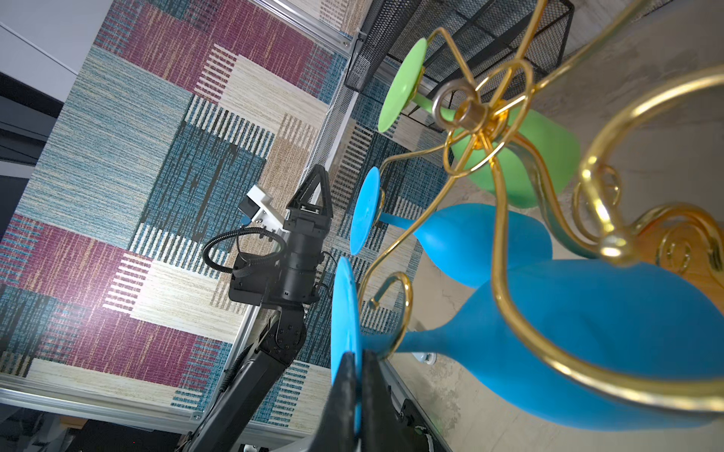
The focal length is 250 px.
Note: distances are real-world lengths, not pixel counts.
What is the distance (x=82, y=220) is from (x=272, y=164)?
1.439ft

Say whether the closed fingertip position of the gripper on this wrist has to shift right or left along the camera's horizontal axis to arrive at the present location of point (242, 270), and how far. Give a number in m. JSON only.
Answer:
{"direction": "left", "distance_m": 0.166}

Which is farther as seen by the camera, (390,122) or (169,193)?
(169,193)

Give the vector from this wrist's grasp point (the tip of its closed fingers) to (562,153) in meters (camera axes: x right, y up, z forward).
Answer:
(0.173, 0.106, 0.121)

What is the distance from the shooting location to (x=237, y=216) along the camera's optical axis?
0.679 meters

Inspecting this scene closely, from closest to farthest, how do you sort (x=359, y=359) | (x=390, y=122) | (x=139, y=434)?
(x=359, y=359)
(x=390, y=122)
(x=139, y=434)

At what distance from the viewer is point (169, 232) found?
63.4cm

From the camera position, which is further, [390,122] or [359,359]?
[390,122]

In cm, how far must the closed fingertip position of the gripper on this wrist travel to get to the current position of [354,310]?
2.0

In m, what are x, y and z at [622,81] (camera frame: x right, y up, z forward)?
(0.410, 0.205, 0.393)

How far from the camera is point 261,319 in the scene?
70.0 cm

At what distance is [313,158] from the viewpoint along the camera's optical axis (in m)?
0.674

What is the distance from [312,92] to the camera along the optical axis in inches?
28.56

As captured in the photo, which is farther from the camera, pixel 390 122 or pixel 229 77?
pixel 229 77

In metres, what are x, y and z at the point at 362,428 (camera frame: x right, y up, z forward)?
(0.001, -0.050, 0.067)

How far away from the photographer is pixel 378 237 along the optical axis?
2.610 feet

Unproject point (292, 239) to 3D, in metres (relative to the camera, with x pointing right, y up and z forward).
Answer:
(-0.101, -0.023, 0.391)

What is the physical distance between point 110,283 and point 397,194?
775mm

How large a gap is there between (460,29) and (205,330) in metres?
0.897

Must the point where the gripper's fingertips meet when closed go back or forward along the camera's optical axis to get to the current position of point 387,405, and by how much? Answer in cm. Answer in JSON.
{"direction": "back", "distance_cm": 2.6}

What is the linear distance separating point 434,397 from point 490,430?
0.140 m

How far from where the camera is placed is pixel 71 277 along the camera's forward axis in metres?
0.582

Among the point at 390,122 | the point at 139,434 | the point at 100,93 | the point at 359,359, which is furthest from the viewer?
the point at 139,434

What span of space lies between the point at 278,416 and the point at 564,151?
2.852 feet

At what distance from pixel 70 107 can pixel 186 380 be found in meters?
0.660

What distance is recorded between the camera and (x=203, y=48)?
2.109ft

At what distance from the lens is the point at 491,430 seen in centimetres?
39.5
